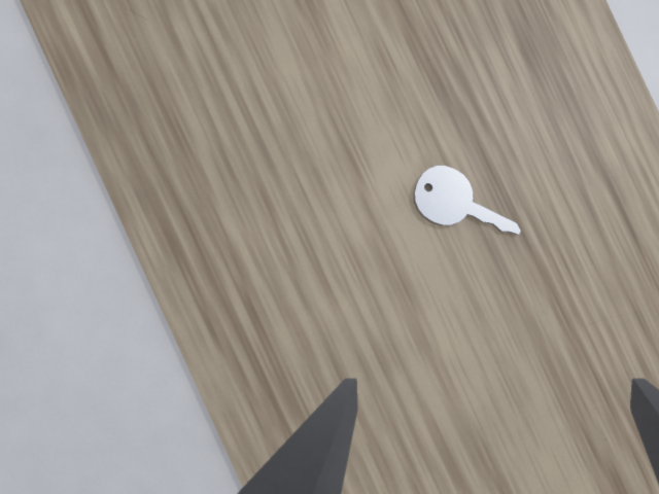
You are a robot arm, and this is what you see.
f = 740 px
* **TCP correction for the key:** Left: 0.9 cm, up: 1.2 cm
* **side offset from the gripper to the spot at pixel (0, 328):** Left: 17.9 cm
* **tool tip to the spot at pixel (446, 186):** 16.4 cm
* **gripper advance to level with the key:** 16.1 cm
